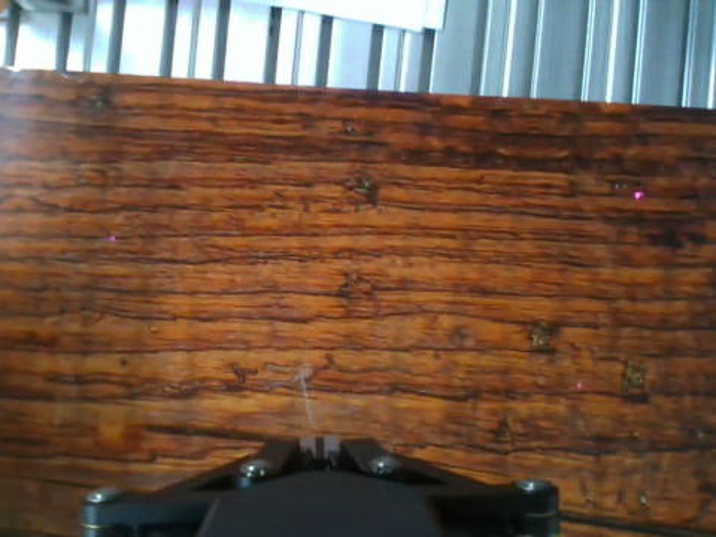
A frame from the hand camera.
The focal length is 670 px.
Depth to point (372, 146), please.
Answer:
520mm
Please report the distance between the lens and point (569, 126).
Answer:
527mm
is point (151, 26) further away than 900mm from cam
Return a boolean.
Answer:
false
how far away is point (715, 416) from the camera in this shot
Answer:
529mm
Find the distance between point (715, 416) and point (677, 115).
Answer:
233mm
Distance of point (372, 146) relative to point (151, 26)?
Answer:
194mm
